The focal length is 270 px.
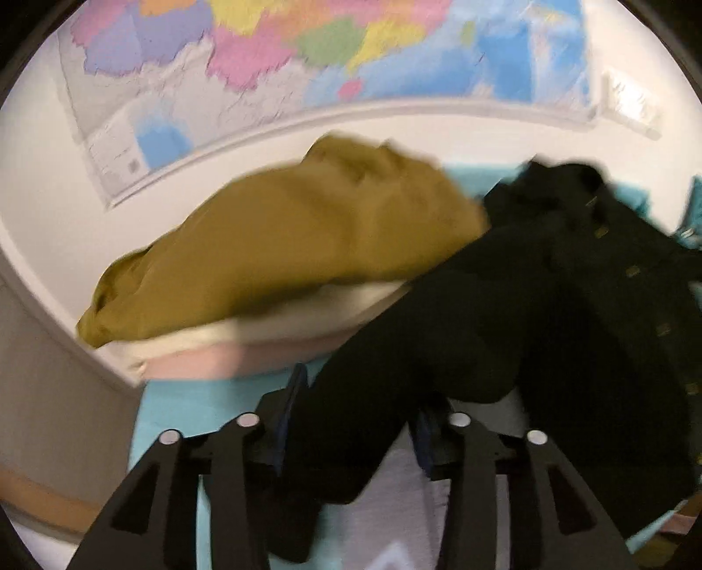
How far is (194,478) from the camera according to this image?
58mm

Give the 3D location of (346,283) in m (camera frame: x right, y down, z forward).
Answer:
(-0.004, -0.012, 0.179)

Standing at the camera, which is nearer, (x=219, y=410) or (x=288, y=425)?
(x=288, y=425)

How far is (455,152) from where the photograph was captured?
327 millimetres

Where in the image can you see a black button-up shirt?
(548,329)

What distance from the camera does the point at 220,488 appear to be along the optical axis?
47mm

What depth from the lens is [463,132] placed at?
0.993ft

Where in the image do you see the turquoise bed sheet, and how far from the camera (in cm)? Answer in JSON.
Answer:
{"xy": [175, 412], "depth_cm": 19.6}

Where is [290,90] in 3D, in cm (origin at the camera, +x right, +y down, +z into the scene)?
(-7.9, -26.9, 26.0)

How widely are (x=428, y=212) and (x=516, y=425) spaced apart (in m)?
0.166

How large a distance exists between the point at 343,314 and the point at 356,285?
0.022 meters

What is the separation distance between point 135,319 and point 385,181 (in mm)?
246

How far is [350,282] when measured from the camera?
0.179 metres

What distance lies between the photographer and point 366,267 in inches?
6.62

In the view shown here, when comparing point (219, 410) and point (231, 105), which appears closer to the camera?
point (219, 410)

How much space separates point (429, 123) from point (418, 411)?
359 mm

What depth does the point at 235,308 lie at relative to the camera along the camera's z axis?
17.6 centimetres

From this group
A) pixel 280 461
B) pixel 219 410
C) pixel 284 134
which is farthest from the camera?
pixel 284 134

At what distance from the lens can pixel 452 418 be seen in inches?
2.99
